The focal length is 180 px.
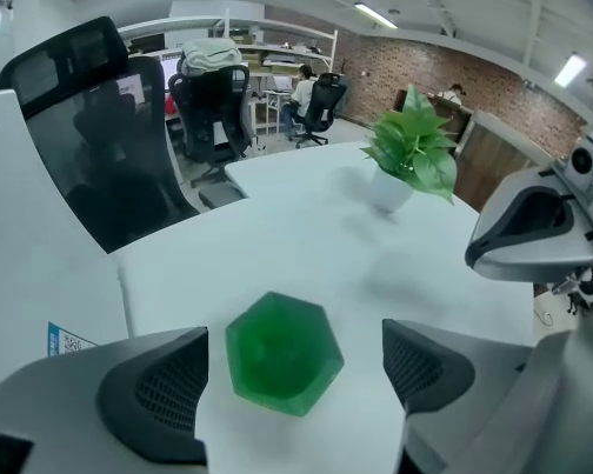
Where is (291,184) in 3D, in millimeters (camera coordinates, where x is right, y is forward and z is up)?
(-13, 427, 130)

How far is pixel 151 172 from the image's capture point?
39.1 centimetres

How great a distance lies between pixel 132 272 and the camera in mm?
196

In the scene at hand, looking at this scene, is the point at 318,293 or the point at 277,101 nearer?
the point at 318,293

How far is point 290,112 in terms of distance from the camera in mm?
2224

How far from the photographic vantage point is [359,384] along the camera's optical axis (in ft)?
0.49

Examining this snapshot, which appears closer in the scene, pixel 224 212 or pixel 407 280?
pixel 407 280

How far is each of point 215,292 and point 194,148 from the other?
1288mm

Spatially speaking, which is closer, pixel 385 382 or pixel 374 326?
pixel 385 382

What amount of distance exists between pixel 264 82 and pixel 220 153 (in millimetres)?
2047

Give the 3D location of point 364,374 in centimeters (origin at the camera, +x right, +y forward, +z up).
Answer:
(7.3, 15.6, -14.9)

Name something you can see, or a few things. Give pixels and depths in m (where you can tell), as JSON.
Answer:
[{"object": "white table", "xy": [306, 238], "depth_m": 0.299}, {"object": "small green six-sided cup", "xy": [284, 353]}]

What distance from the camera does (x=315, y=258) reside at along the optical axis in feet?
0.88

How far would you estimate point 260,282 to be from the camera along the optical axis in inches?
8.76

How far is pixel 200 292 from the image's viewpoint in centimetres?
19.8

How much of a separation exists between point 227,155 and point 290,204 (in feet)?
3.76

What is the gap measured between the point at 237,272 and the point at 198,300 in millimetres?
61

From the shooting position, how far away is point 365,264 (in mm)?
276
